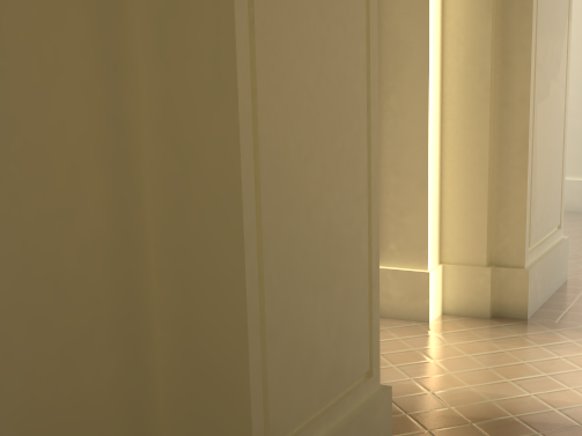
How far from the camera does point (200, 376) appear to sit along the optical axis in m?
4.32

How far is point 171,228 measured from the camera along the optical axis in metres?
4.26

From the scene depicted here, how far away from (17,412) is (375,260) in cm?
225

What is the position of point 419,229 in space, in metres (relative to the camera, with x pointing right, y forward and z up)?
(1.04, 8.16, -0.09)

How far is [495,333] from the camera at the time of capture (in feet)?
25.8

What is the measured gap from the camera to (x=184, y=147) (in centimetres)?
416

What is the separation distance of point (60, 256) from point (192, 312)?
681 mm

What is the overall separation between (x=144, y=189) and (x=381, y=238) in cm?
430

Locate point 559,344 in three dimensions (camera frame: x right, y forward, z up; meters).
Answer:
(2.05, 7.54, -0.96)

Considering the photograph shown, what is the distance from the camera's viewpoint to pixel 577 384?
6.65 m

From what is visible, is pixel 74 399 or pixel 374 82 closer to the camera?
pixel 74 399

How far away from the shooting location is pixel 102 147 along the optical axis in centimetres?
401

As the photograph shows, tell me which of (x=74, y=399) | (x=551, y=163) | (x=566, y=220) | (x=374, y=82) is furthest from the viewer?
(x=566, y=220)

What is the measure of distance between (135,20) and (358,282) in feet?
5.79

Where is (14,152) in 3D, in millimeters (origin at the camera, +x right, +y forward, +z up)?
(-938, 3590, 219)

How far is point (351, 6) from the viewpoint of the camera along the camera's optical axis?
4.88m

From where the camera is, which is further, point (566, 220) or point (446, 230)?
point (566, 220)

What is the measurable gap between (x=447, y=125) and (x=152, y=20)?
4478mm

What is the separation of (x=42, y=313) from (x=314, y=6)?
5.91 feet

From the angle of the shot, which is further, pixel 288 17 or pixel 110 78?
pixel 288 17

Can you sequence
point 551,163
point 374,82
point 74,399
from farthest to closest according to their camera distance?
point 551,163
point 374,82
point 74,399

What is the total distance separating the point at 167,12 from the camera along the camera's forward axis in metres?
4.08

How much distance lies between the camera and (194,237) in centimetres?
421
